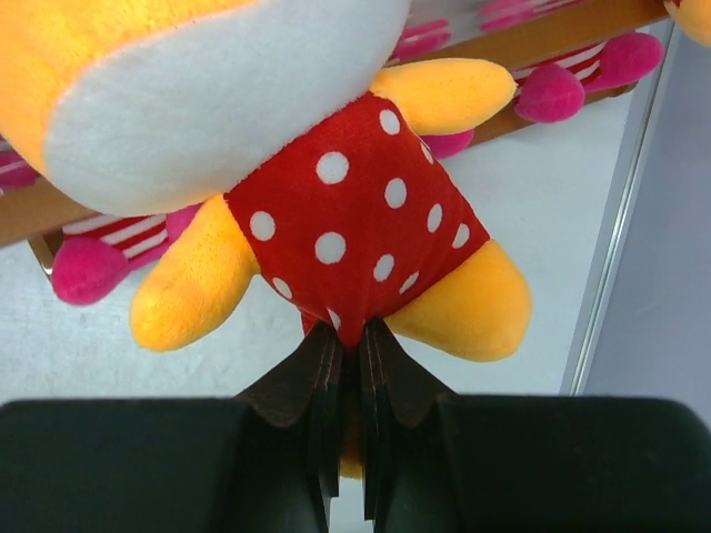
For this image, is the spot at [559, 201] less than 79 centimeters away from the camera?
Yes
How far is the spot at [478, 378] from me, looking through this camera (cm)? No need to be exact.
43 centimeters
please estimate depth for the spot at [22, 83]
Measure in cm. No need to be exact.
8 centimeters
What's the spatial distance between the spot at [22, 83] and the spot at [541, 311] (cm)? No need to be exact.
44 centimeters
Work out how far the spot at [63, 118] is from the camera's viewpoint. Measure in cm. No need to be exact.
8 centimeters
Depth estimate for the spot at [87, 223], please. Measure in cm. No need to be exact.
25 centimeters
